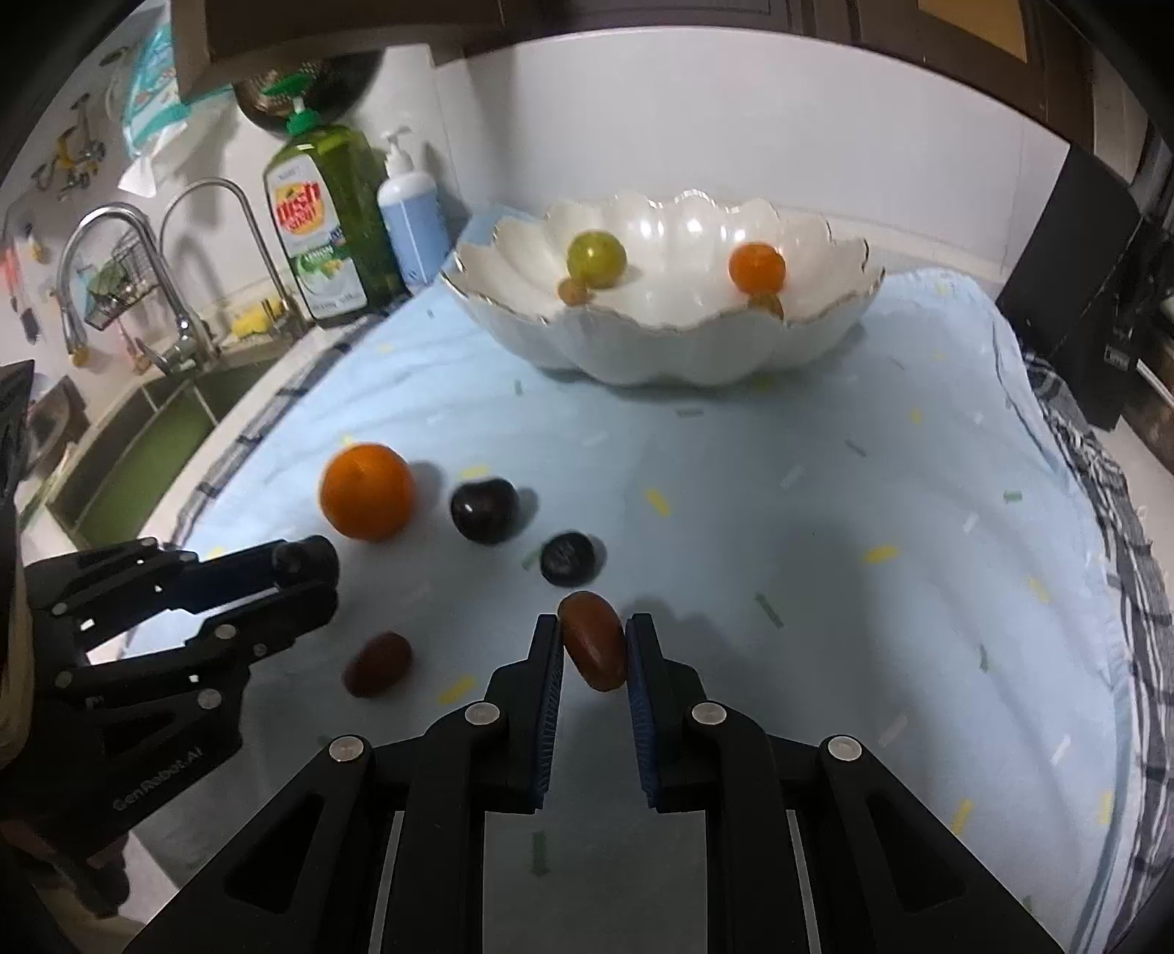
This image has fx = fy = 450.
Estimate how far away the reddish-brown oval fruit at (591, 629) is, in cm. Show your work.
Physical span ≈ 2.8 cm
Endpoints: (583, 591), (605, 691)
Span in the image = sqrt((605 - 583)^2 + (691 - 591)^2) = 102 px
Distance from the camera = focal length * physical span / span in the image = 450 * 2.8 / 102 = 12.4 cm
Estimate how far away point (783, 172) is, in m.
0.30
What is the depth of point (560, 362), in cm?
22.7
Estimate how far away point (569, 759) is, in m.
0.13
